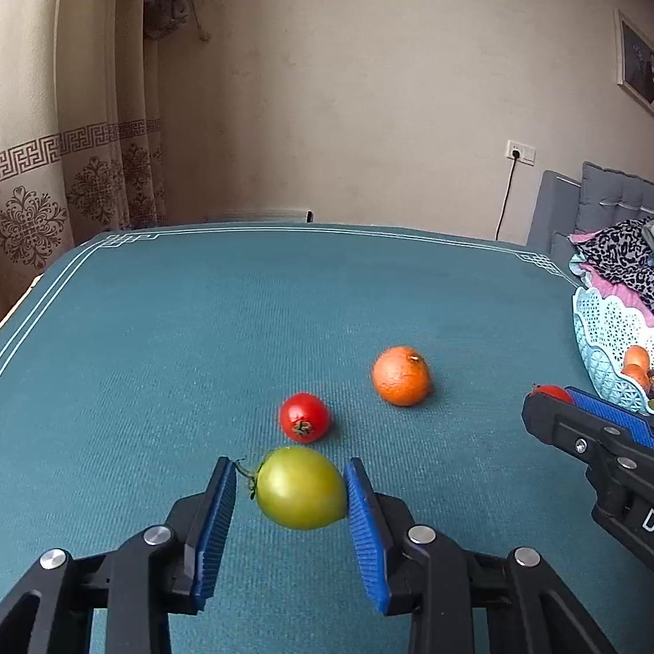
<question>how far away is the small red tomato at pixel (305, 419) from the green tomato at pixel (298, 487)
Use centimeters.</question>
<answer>9.1</answer>
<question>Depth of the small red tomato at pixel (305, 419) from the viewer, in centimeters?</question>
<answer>19.7</answer>
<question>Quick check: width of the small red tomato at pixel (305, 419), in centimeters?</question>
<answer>2.9</answer>
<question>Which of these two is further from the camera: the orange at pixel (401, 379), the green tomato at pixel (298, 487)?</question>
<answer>orange</answer>
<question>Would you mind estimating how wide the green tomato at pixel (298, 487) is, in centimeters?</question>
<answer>2.8</answer>
